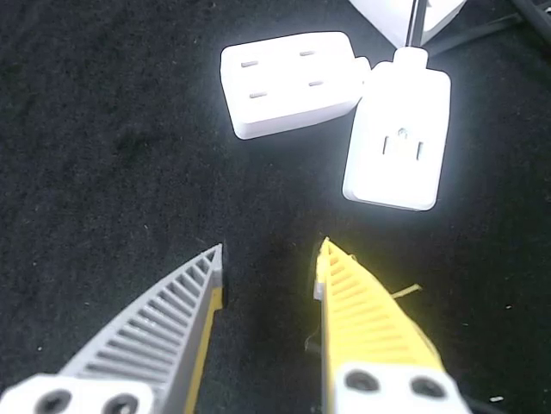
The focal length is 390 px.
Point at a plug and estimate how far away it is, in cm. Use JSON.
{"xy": [291, 82], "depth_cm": 13.6}
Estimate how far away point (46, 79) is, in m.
0.158
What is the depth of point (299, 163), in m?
0.153
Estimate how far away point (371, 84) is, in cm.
13.8
